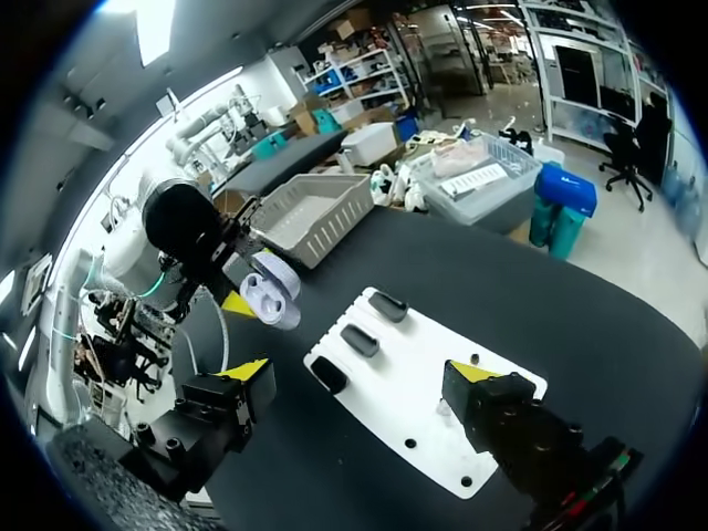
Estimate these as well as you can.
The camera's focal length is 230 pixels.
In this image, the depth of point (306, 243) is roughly 0.43 m.
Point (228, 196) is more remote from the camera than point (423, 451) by 2.34 m.
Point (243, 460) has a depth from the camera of 0.25 m.
